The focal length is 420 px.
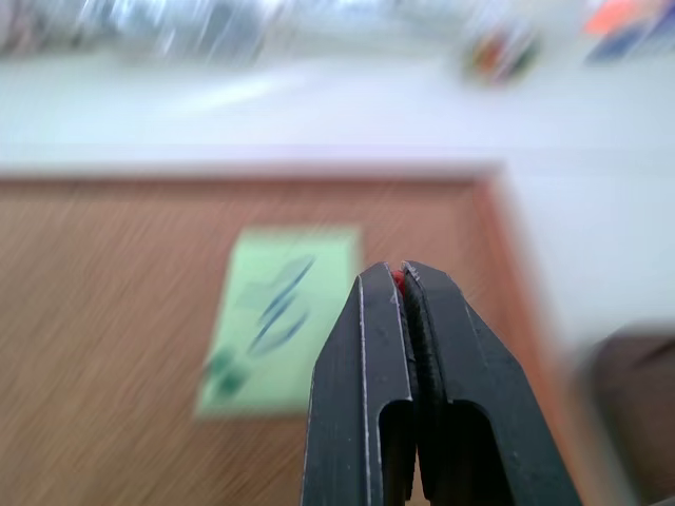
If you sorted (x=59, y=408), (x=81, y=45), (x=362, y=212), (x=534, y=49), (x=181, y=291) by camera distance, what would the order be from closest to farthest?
(x=59, y=408) < (x=181, y=291) < (x=362, y=212) < (x=534, y=49) < (x=81, y=45)

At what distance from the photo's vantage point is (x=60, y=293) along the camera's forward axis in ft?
0.575

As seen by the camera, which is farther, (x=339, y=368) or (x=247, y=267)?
(x=247, y=267)

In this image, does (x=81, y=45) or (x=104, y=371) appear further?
(x=81, y=45)

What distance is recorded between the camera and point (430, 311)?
72 millimetres

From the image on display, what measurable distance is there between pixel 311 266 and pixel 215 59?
0.329 metres

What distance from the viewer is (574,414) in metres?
0.126

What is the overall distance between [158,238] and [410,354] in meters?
0.166

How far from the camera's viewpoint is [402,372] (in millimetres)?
62

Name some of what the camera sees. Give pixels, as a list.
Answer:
- red pushpin (398, 276)

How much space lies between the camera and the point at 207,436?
127 mm

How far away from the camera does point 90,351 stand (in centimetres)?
15.2

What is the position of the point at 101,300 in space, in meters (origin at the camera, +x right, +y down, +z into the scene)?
(-0.096, 0.020, 0.171)

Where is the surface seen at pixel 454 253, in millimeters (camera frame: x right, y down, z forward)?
(53, 1, 183)

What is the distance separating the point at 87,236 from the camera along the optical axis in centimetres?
20.4

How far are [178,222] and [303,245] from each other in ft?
0.220

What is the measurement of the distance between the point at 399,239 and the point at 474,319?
121mm

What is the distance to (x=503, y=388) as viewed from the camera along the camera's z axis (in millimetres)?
60
